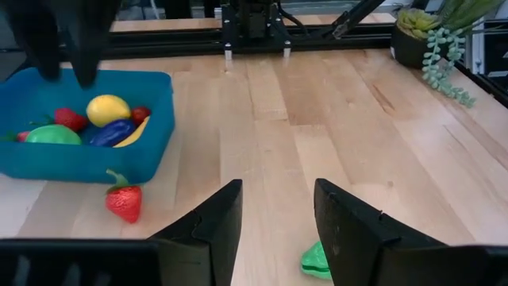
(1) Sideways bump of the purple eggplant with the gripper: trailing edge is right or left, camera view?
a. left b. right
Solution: b. right
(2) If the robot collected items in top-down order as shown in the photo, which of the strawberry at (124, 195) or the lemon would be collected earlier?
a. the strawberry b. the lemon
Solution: b. the lemon
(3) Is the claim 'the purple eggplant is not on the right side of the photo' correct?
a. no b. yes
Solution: b. yes
